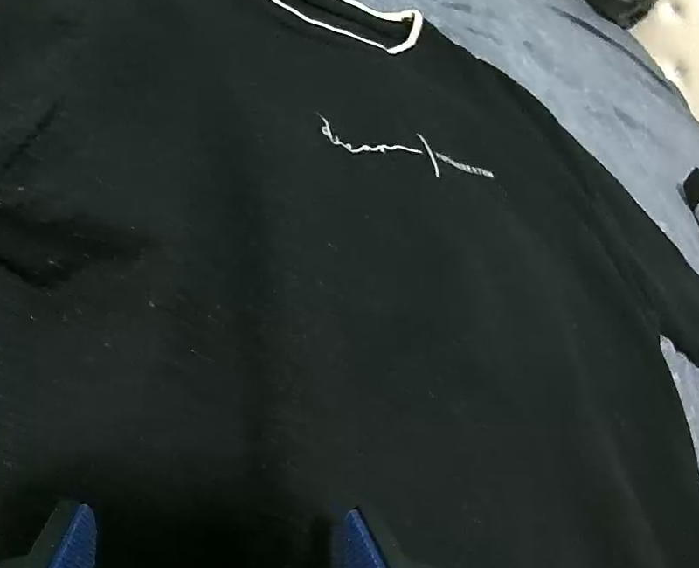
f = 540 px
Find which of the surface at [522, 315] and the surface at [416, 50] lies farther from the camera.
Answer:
the surface at [416, 50]
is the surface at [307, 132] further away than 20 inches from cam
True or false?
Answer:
false
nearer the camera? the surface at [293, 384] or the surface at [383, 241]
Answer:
the surface at [293, 384]
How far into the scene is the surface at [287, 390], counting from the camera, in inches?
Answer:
6.9 inches
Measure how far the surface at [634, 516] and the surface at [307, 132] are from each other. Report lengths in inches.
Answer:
10.1 inches
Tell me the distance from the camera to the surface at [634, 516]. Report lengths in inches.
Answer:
9.5 inches
